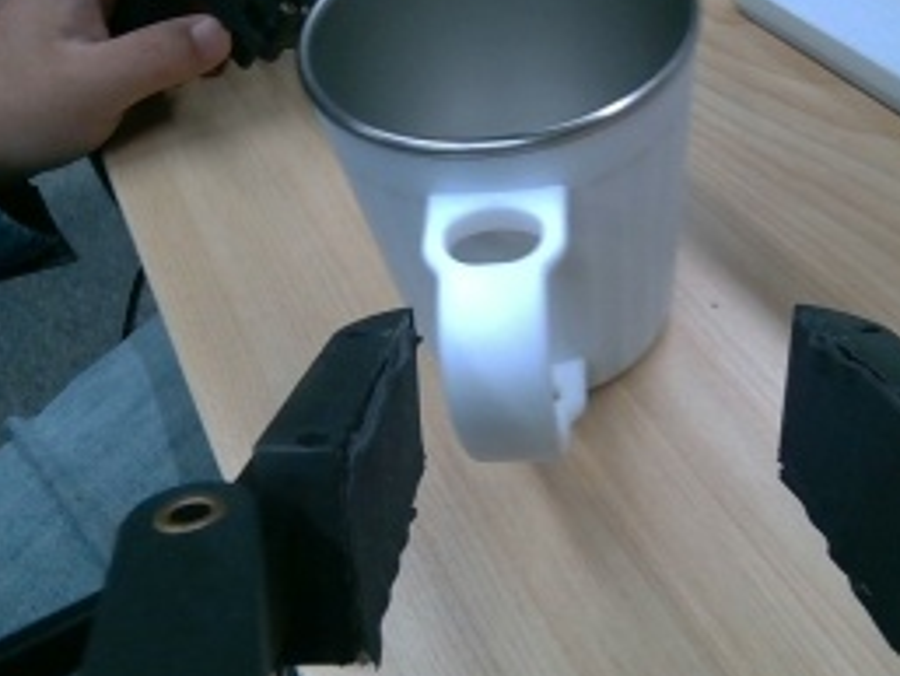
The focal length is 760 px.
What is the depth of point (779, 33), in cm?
30.6
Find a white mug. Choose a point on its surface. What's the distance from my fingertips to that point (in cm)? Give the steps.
Where the fingertips would meet: pixel (598, 352), depth ≈ 11.2 cm
White mug: pixel (499, 36), depth ≈ 19.1 cm
Ahead = object depth - fingertip depth = 19.1 - 11.2 = 7.9 cm
Right of the fingertips ≈ -1.9 cm
Down from the fingertips ≈ -7.5 cm
Total distance = sqrt(ahead^2 + right^2 + down^2) = sqrt(7.9^2 + (-1.9)^2 + (-7.5)^2) = 11.1 cm
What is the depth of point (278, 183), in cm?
28.8
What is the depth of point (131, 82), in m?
0.286
